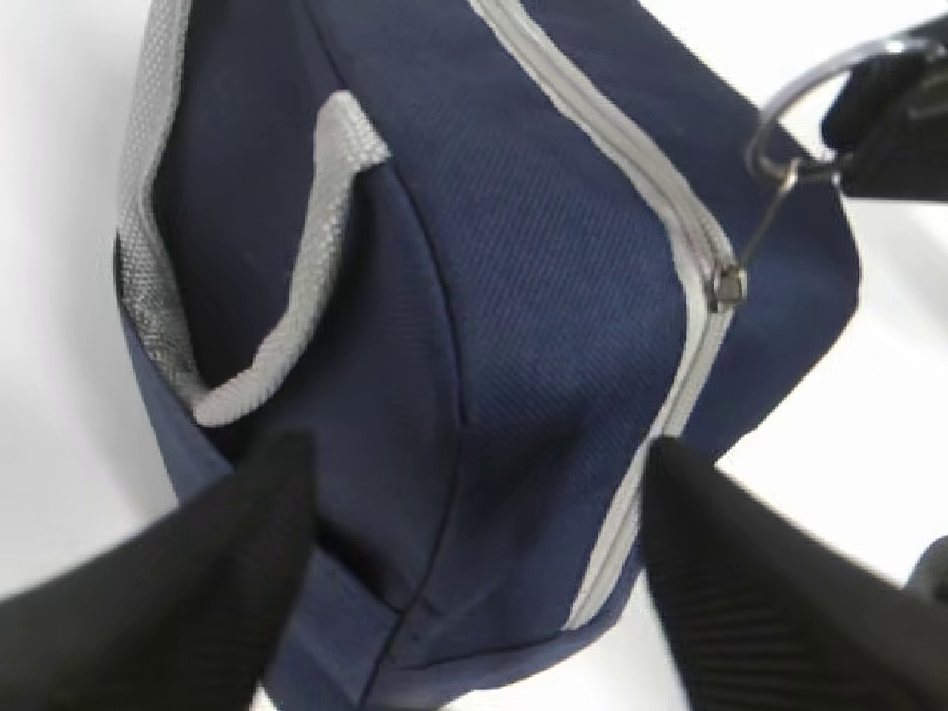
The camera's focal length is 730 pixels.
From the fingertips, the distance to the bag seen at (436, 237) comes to 5 cm.
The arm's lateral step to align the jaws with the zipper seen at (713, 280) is 5 cm right.
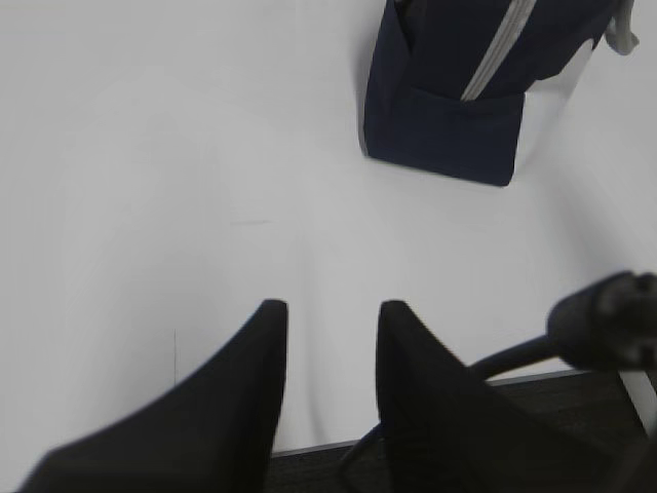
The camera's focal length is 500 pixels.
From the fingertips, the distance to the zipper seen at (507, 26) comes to 32 cm.
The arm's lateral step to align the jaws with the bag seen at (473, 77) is 11 cm right.
